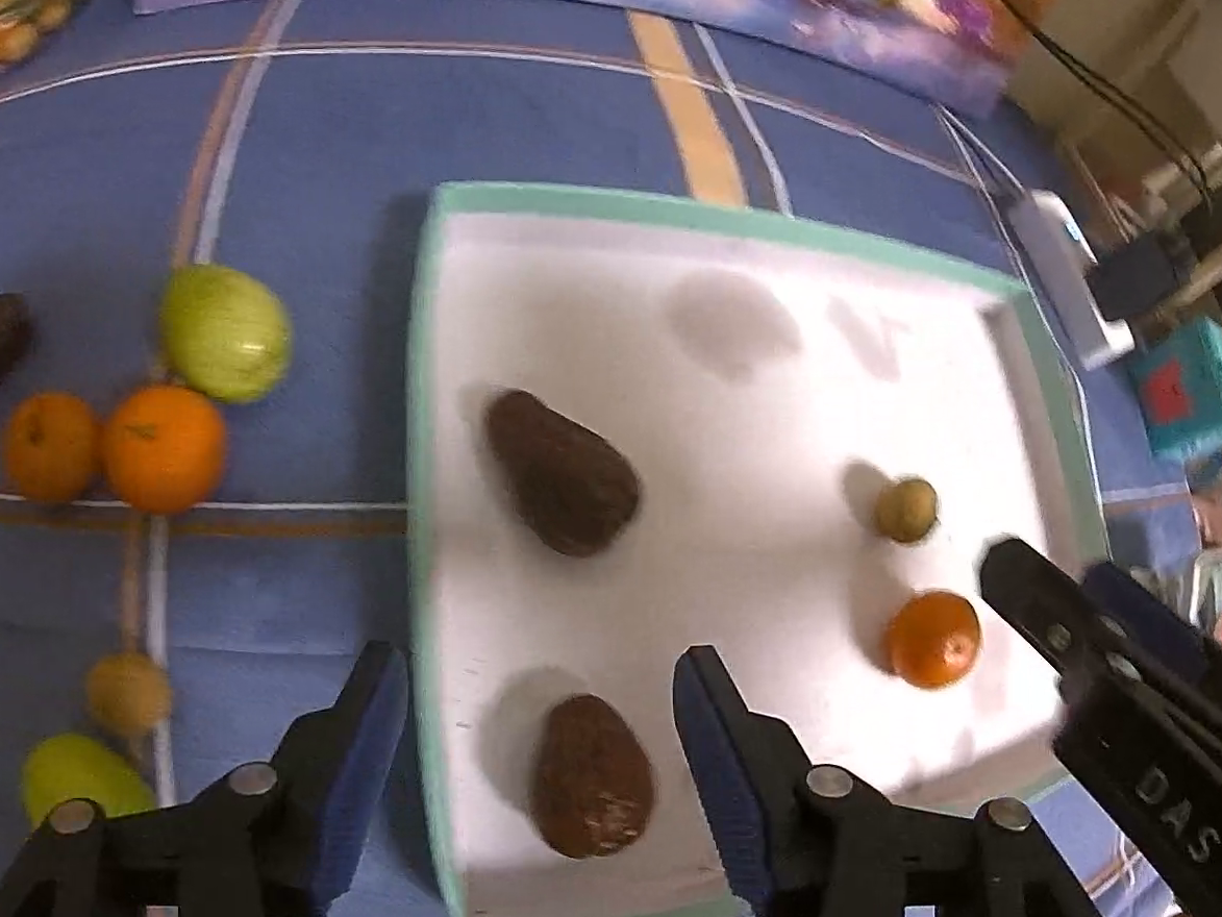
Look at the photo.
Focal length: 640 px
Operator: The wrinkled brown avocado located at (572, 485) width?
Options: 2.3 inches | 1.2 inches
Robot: 1.2 inches
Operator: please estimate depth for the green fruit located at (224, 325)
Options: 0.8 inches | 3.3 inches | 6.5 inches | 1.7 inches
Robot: 6.5 inches
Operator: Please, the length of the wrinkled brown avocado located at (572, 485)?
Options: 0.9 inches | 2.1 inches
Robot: 2.1 inches
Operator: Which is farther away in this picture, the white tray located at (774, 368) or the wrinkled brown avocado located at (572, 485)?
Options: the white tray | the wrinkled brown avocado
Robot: the white tray
